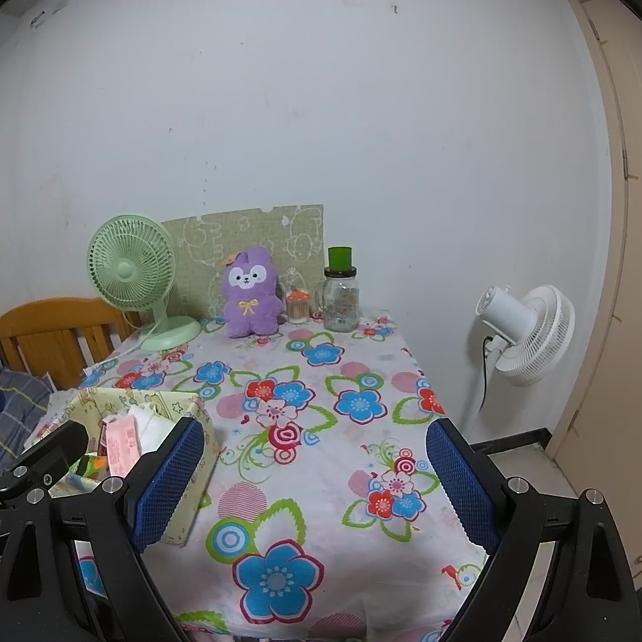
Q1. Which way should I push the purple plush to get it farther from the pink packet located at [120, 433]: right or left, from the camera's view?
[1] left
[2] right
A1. 2

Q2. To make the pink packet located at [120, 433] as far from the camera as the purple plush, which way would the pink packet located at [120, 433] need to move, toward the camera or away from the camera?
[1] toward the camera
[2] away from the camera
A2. 2

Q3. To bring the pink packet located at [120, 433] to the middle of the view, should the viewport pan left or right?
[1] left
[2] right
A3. 1

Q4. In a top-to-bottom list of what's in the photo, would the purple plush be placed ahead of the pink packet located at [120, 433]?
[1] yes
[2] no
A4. 1

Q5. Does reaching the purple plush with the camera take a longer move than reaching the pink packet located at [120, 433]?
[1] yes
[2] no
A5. 1

